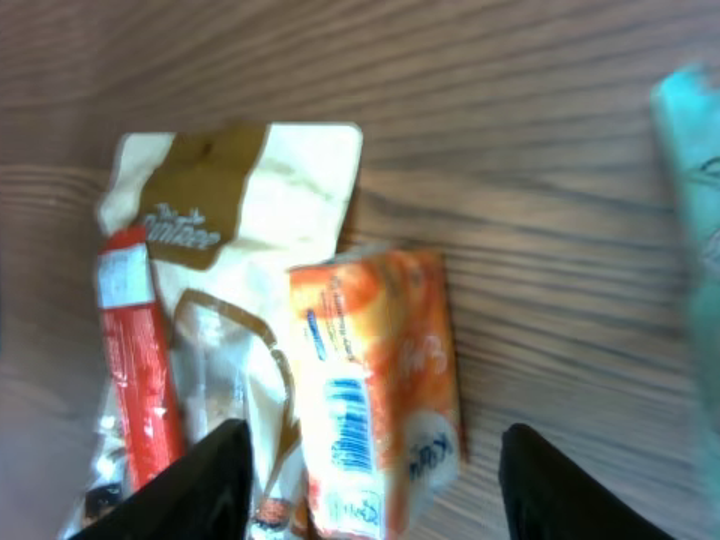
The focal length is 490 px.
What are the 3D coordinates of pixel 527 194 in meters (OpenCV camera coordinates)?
(0.050, -0.022, 0.142)

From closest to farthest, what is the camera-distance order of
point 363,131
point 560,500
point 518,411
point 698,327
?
1. point 560,500
2. point 698,327
3. point 518,411
4. point 363,131

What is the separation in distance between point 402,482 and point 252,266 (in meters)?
0.093

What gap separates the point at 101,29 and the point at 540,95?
253 mm

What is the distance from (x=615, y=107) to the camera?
0.125 metres

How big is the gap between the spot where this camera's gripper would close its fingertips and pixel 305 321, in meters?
0.044

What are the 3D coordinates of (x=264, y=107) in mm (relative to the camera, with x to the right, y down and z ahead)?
(-39, -68, 203)

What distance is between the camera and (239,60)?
8.25 inches

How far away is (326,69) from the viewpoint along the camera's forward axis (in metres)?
0.182

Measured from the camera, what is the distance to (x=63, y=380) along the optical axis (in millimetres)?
347

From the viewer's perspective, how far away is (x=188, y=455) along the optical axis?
0.077m

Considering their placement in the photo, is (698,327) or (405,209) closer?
(698,327)

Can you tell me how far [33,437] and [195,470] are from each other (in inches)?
15.98

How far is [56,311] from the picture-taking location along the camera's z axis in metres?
0.343

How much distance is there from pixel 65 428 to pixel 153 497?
351 millimetres

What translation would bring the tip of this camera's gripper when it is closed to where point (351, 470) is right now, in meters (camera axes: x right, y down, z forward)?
(-0.006, 0.018, 0.032)

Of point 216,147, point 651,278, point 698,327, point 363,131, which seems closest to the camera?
point 698,327

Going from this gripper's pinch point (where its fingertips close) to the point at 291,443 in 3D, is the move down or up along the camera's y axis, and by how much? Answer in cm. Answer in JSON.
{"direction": "down", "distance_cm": 3.7}

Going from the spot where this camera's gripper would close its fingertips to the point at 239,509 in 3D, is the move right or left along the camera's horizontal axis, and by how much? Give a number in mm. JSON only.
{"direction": "left", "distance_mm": 25}

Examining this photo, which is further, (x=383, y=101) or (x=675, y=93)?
(x=383, y=101)

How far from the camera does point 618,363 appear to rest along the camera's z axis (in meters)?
0.131

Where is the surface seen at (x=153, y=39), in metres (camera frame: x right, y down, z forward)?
(-0.102, -0.115, 0.245)

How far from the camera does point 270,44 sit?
0.649 ft

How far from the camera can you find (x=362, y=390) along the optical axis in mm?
125

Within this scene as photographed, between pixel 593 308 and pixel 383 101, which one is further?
pixel 383 101

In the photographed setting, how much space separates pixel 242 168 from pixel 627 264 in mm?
143

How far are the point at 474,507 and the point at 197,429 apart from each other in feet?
0.399
